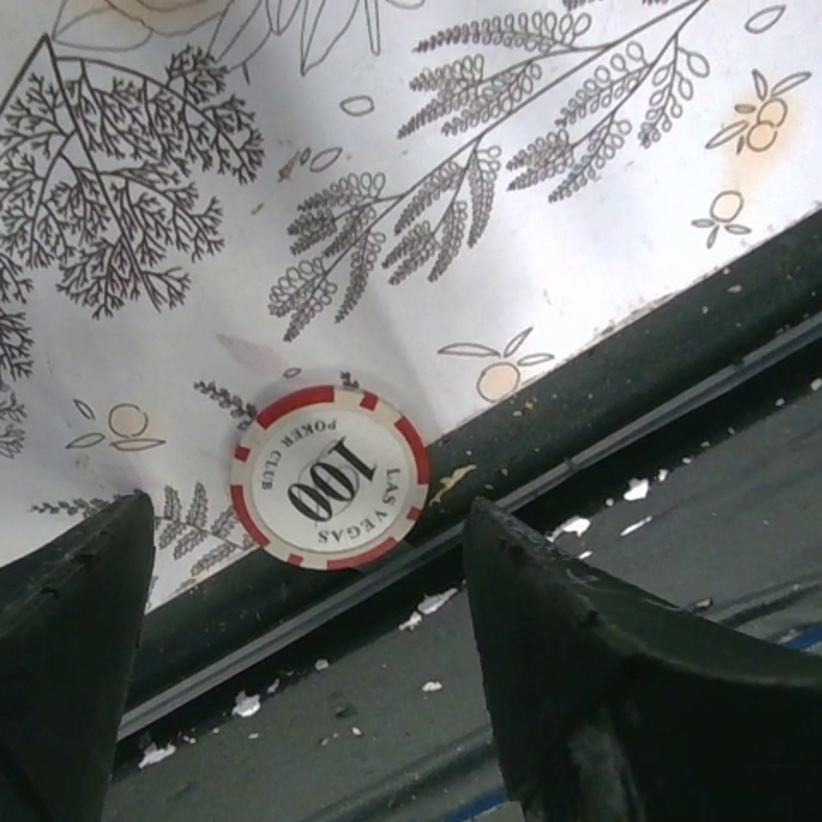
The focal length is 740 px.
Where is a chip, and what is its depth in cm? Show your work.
Location: (333, 463)
Edges: (253, 423), (404, 533)
Apparent span = √((404 − 253)² + (533 − 423)²) = 187 px
True span ≈ 3.9 cm
Distance = focal length × true span ÷ apparent span = 740 × 3.9 ÷ 187 = 15.4 cm
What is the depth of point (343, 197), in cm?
13.1
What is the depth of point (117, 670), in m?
0.12
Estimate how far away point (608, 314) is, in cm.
14.2
